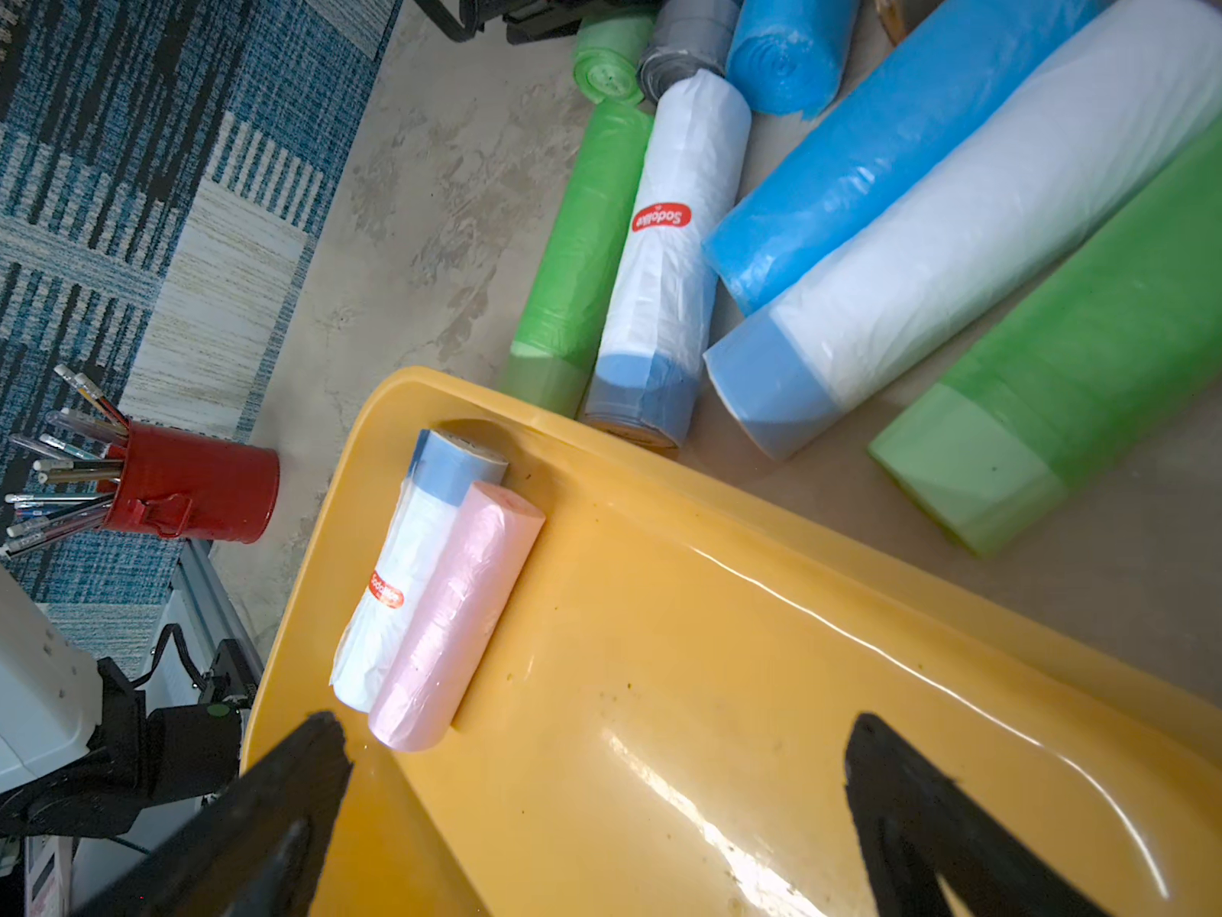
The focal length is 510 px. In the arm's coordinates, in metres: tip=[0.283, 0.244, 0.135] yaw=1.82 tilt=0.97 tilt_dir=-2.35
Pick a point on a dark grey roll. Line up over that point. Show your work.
Dark grey roll: pixel (703, 52)
Where the gripper would land: (796, 696)
Error right in the image ≈ 0.001 m
Error up in the image ≈ 0.254 m
Image right, in the arm's axes = (cos(yaw), sin(yaw)) = (cos(1.82), sin(1.82)) = (-0.247, 0.969)
Image up, in the arm's axes = (-sin(yaw), cos(yaw)) = (-0.969, -0.247)
Move = error right × image right + error up × image up = 0.001 × (-0.247, 0.969) + 0.254 × (-0.969, -0.247) = (-0.246, -0.062) m
Goal = tip + move = (0.283, 0.244) + (-0.246, -0.062) = (0.037, 0.182) m
Length of the move = √((-0.246)² + (-0.062)²) = 0.254 m
Lined up before moving (within 0.02 m)? 0.254 ≥ 0.02, so no
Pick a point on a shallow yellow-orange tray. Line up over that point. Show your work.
Shallow yellow-orange tray: pixel (631, 781)
Where the gripper would land: (796, 696)
Error right in the image ≈ -0.072 m
Error up in the image ≈ -0.035 m
Image right, in the arm's axes = (cos(yaw), sin(yaw)) = (cos(1.82), sin(1.82)) = (-0.247, 0.969)
Image up, in the arm's axes = (-sin(yaw), cos(yaw)) = (-0.969, -0.247)
Move = error right × image right + error up × image up = -0.072 × (-0.247, 0.969) + (-0.035) × (-0.969, -0.247) = (0.052, -0.061) m
Goal = tip + move = (0.283, 0.244) + (0.052, -0.061) = (0.335, 0.183) m
Length of the move = √(0.052² + (-0.061)²) = 0.080 m
Lined up before moving (within 0.02 m)? 0.080 ≥ 0.02, so no
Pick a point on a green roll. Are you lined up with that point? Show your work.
Green roll: pixel (560, 329)
Where the gripper would land: (796, 696)
Error right in the image ≈ -0.086 m
Error up in the image ≈ 0.155 m
Image right, in the arm's axes = (cos(yaw), sin(yaw)) = (cos(1.82), sin(1.82)) = (-0.247, 0.969)
Image up, in the arm's axes = (-sin(yaw), cos(yaw)) = (-0.969, -0.247)
Move = error right × image right + error up × image up = -0.086 × (-0.247, 0.969) + 0.155 × (-0.969, -0.247) = (-0.129, -0.122) m
Goal = tip + move = (0.283, 0.244) + (-0.129, -0.122) = (0.154, 0.122) m
Length of the move = √((-0.129)² + (-0.122)²) = 0.178 m
Lined up (within 0.02 m)? 0.178 ≥ 0.02, so no
